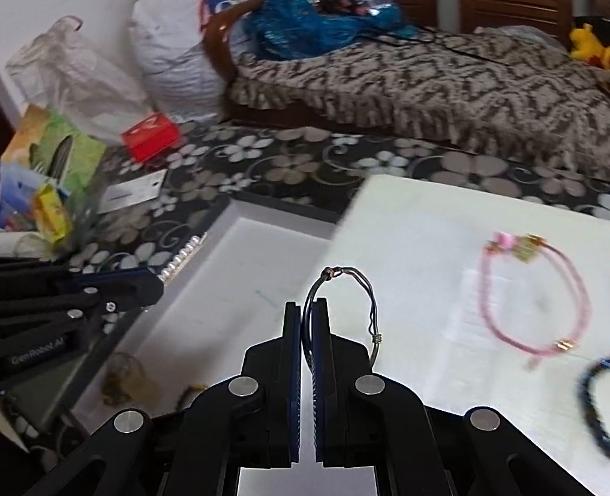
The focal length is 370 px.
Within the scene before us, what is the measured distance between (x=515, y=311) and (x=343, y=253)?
11.5cm

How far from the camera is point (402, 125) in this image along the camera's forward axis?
0.784m

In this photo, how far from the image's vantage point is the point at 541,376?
0.155 meters

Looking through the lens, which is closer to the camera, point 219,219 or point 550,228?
point 550,228

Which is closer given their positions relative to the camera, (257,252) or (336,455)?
(336,455)

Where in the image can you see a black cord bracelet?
(356, 301)

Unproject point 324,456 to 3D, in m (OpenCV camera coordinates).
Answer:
(0.004, 0.045, 0.070)

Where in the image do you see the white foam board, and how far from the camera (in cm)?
(518, 397), 15.2 cm

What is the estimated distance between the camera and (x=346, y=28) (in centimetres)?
102.2

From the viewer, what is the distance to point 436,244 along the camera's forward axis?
8.99 inches

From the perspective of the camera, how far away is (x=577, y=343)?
6.24 inches

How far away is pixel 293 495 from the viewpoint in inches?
5.86

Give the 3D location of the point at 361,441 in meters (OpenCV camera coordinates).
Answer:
(0.012, 0.041, 0.070)

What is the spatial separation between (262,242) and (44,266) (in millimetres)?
246

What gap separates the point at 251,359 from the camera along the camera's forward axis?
0.096 metres

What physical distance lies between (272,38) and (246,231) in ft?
2.665

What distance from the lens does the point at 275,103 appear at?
970 millimetres

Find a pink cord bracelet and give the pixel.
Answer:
[536, 301]

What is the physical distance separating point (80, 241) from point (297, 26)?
0.891 meters

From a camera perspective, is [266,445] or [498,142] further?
[498,142]
